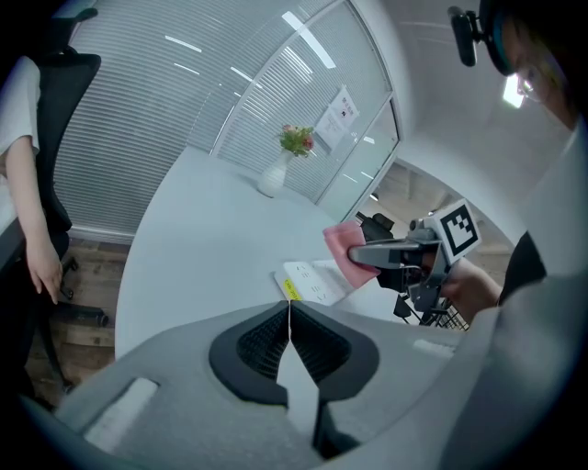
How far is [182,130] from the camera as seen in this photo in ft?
1.715

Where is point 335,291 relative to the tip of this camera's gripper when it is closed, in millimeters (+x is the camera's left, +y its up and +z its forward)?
(-62, -43, 103)

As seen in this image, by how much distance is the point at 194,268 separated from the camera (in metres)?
0.137

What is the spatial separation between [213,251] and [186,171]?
33.3 cm

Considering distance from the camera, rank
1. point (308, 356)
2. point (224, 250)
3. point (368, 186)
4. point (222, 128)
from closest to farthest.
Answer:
point (308, 356) → point (224, 250) → point (222, 128) → point (368, 186)

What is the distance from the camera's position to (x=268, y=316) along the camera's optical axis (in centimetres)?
8.0

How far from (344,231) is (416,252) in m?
0.114

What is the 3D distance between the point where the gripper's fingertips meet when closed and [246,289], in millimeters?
82

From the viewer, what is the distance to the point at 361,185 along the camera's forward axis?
1.908 meters

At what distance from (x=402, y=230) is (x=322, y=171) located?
4.708m

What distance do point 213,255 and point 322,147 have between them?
1282 mm

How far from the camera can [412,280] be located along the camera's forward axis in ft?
0.581

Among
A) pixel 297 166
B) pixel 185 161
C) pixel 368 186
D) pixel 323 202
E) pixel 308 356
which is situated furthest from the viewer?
pixel 368 186

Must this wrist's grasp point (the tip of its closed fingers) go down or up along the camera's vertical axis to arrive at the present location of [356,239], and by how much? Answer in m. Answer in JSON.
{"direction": "up", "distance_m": 0.044}

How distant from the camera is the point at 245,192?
0.458 m

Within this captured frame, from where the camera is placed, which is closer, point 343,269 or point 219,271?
point 219,271

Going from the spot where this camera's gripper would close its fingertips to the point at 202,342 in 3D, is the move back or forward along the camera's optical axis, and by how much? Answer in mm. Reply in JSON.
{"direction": "back", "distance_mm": 64}

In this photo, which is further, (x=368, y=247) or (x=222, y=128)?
(x=222, y=128)

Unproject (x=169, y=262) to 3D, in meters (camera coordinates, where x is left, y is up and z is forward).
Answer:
(0.138, -0.032, 0.122)

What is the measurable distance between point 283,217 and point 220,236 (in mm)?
267

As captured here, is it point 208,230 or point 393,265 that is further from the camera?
point 208,230

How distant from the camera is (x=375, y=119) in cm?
116.9

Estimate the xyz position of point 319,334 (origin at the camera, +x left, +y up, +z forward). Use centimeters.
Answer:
(-1.5, -5.8, 6.9)

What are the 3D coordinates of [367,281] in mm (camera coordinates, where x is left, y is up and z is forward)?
(-117, -77, 199)

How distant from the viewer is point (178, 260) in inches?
5.17

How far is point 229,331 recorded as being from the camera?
57mm

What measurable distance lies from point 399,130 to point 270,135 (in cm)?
218.7
